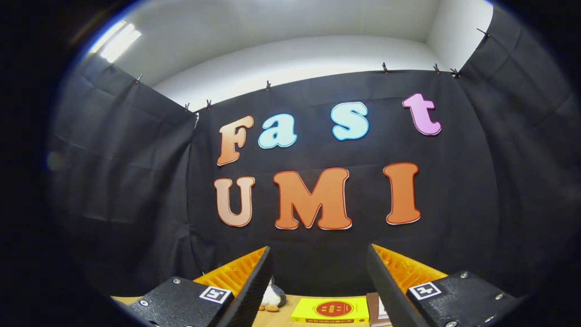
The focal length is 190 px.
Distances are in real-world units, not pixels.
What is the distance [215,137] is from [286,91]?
61.7 centimetres

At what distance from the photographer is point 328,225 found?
0.75m

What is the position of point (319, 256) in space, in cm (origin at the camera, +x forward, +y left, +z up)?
(71.6, -11.5, -46.6)

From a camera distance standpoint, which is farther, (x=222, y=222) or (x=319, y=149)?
(x=222, y=222)

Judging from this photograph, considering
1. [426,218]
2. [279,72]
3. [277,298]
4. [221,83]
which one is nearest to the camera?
[277,298]

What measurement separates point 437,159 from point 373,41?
4.622ft

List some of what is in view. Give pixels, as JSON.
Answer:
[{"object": "brownish book", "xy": [375, 309]}]

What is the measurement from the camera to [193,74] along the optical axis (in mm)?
1912

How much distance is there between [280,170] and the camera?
943 millimetres

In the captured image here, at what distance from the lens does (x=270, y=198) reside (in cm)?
91.2

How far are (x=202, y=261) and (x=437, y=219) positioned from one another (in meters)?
1.35

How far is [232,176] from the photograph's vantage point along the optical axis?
42.47 inches

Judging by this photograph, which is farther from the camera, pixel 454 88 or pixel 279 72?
pixel 279 72

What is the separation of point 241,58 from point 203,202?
165.3 centimetres

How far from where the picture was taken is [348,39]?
4.315 feet

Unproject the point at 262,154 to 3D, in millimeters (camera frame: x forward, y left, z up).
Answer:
(1033, 158, 57)

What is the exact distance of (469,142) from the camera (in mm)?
588

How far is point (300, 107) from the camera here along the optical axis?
3.402 ft
